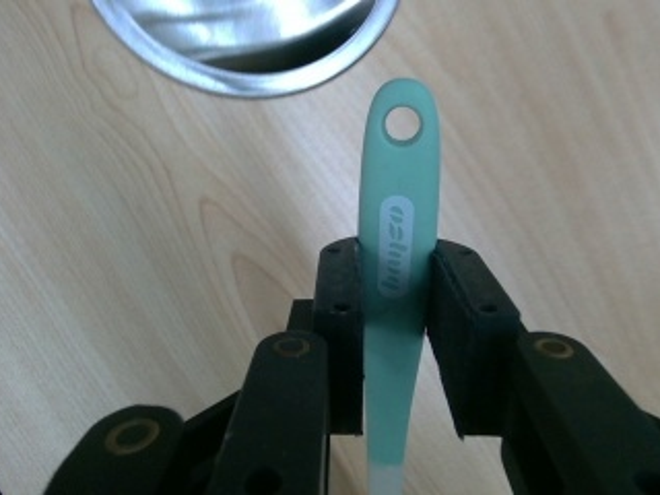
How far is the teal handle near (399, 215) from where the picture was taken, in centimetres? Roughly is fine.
9 cm or so.
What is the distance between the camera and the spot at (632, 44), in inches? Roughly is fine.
About 9 in from the camera.
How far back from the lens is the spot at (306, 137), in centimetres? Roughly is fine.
The camera is 21 cm from the spot at (306, 137).
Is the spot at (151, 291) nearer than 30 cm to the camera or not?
yes
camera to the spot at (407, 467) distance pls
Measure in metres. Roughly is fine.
I'd estimate 0.21 m.
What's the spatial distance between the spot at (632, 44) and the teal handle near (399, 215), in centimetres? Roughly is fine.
I'd say 22 cm.
